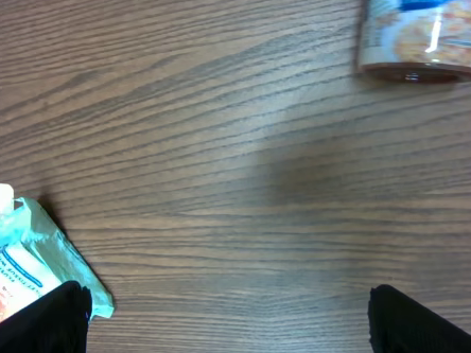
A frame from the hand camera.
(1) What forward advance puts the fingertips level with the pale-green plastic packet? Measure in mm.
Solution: 152 millimetres
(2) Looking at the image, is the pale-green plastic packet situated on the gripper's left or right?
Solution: Left
